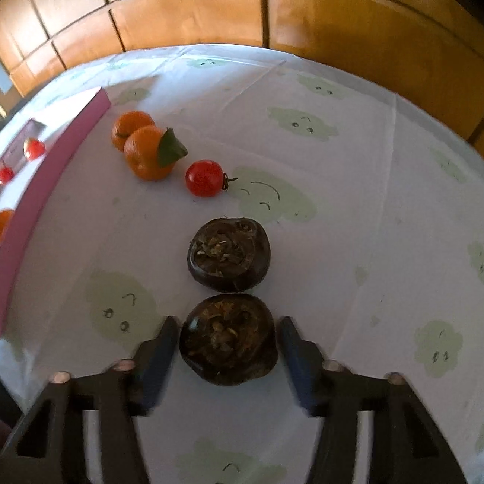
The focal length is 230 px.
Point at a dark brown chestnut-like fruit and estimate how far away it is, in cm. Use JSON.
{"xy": [227, 341], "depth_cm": 9.9}
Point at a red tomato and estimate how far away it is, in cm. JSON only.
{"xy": [204, 177], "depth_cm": 13.9}
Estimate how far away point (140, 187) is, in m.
0.163
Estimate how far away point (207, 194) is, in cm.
14.6
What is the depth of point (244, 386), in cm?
11.4
